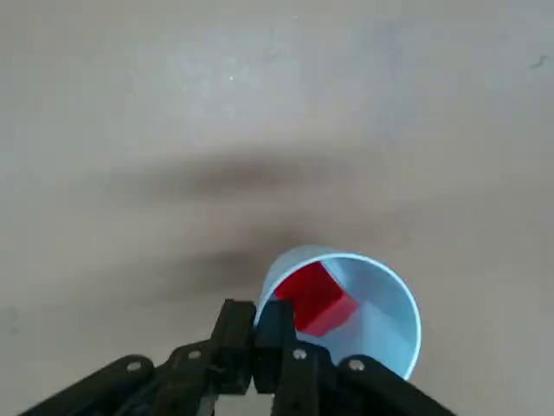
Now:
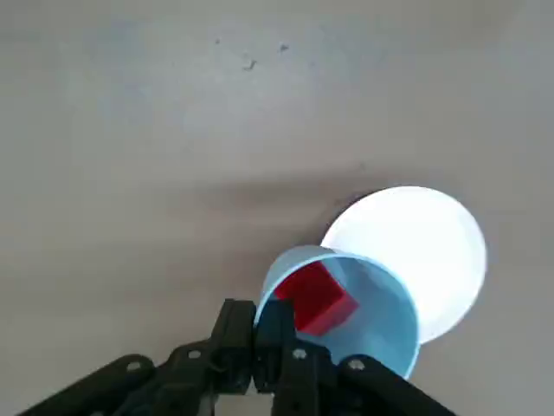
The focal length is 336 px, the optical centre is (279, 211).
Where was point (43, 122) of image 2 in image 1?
[287, 163]
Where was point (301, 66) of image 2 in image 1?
out of view
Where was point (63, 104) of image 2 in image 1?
[312, 137]
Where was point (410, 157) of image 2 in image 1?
out of view
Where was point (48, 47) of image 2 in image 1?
[297, 69]
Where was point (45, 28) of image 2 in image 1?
[295, 45]
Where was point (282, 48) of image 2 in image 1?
out of view
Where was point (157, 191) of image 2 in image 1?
[417, 228]
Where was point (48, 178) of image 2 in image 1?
[289, 230]
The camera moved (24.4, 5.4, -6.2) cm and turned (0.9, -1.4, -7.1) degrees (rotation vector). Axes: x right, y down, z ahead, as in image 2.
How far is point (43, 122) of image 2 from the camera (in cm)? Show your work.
Same point in image 1: (287, 163)
Lens distortion: small
With the camera's turn undone = (287, 163) rotated by (-0.9, 1.4, 7.1) degrees = (301, 170)
Parallax in x = 301 - 43 = 258 px
Pixels from centre = 301 - 279 = 22 px
Depth = (focal length × move right - pixels from centre × move ahead) / parallax = (336 × 24.4 - 22 × (-6.2)) / 258 = (8198.4 - (-136.4)) / 258 = 8334.8 / 258 = 32.3 cm
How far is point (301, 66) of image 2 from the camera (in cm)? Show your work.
Same point in image 1: out of view, so can't triangulate
Estimated depth ≈ 31.8 cm
